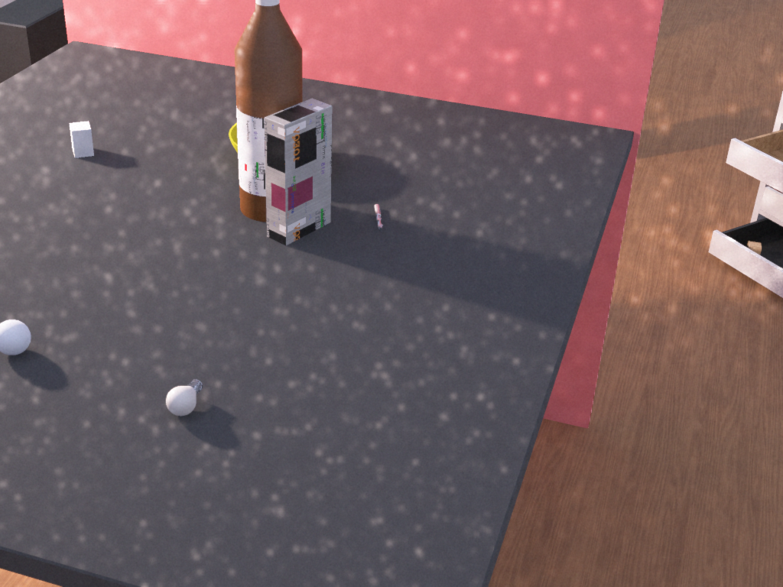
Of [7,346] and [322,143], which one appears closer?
[7,346]

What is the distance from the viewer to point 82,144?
1.656 meters

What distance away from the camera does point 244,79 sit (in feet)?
4.657

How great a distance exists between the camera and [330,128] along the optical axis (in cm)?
144.8

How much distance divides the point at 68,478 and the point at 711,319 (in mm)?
1796

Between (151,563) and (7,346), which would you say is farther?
(7,346)

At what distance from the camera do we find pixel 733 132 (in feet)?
11.246

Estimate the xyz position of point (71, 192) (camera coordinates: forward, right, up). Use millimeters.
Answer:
(1571, -457, 145)

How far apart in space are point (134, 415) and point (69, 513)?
0.151 m

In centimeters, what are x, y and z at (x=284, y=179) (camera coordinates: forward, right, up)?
(141.5, -13.7, 14.6)

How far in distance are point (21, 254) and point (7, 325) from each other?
0.751ft

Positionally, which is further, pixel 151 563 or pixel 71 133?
pixel 71 133

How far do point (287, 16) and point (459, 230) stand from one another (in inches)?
24.69

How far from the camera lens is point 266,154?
1.418 metres

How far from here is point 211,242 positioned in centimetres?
146.7

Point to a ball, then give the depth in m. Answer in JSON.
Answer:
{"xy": [14, 337], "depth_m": 1.215}

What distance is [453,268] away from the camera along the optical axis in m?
1.436

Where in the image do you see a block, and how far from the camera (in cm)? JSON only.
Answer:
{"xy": [82, 139], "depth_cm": 165.2}

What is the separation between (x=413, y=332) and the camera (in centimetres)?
131.0
